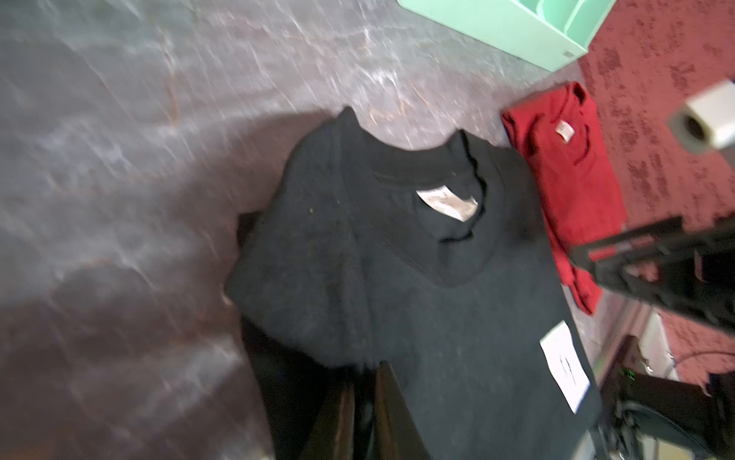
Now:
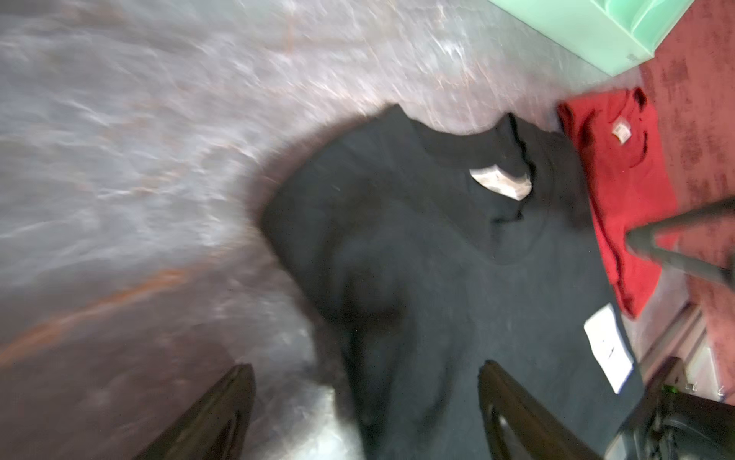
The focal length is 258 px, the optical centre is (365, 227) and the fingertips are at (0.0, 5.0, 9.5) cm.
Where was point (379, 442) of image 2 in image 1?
out of view
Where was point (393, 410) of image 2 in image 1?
out of view
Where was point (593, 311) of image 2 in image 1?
[549, 327]
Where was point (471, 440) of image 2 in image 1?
out of view
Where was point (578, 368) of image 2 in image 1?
[534, 390]
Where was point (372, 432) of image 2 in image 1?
out of view
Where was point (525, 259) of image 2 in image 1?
[476, 279]
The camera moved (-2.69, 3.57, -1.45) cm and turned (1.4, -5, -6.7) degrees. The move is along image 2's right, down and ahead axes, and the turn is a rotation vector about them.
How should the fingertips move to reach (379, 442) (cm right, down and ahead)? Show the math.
Same point in image 1: out of view, so can't triangulate
Depth ≈ 12.0 cm
Right of the camera ≈ 0.7 cm
Down from the camera ≈ 9.4 cm
Offset = (right, down, depth) - fingertips = (0.7, 9.4, 12.0) - (0.0, 5.0, 9.5) = (0.7, 4.4, 2.5) cm
Would closing now pinch that exact spot? no
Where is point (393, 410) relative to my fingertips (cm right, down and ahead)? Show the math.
Same point in image 1: out of view, so can't triangulate
Depth ≈ 12.2 cm
Right of the camera ≈ 1.3 cm
Down from the camera ≈ 8.1 cm
Offset = (right, down, depth) - fingertips = (1.3, 8.1, 12.2) - (0.0, 5.0, 9.5) = (1.3, 3.1, 2.7) cm
Would closing now pinch that exact spot? no
